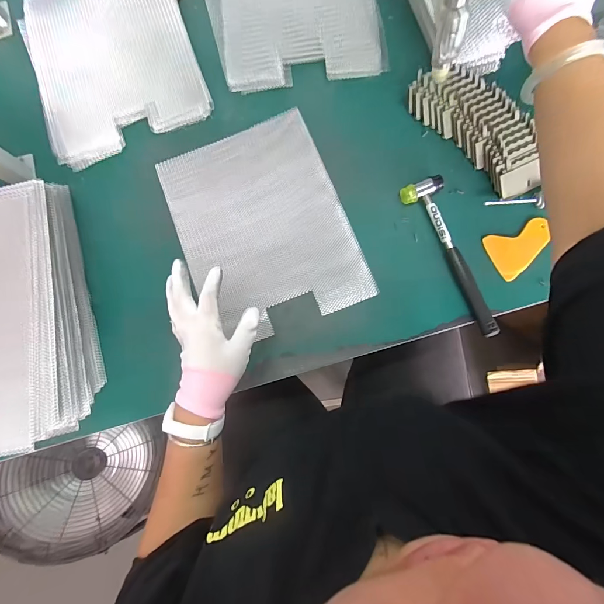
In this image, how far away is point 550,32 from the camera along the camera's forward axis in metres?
0.325

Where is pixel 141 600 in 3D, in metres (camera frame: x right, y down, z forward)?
(-0.126, 0.233, 0.259)

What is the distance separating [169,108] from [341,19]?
1.026 feet

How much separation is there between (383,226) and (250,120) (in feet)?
0.944

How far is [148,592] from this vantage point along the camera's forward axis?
262 mm

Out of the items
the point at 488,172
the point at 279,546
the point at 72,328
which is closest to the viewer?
the point at 279,546

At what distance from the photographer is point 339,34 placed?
53.4 cm

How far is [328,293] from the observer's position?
0.492m

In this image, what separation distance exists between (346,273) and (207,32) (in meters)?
0.482

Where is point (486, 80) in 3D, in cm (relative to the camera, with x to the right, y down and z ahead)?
(27.3, -32.7, 49.0)

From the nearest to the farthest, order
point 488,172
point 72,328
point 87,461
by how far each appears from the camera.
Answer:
point 72,328 < point 488,172 < point 87,461

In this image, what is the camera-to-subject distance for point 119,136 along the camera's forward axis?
54.6 centimetres

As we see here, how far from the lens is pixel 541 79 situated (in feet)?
1.119

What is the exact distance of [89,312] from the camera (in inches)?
19.40

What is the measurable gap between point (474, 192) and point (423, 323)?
0.215 meters

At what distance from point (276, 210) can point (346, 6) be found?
35.7cm

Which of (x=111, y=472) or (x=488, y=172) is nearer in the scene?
(x=488, y=172)

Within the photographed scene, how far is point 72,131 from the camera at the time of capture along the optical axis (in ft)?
1.763

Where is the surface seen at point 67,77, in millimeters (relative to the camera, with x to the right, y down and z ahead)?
(-380, -364, 538)

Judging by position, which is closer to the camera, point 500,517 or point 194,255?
point 500,517

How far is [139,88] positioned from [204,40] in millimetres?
138

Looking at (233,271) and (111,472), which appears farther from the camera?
(111,472)

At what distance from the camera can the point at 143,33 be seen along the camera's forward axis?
55.1 centimetres
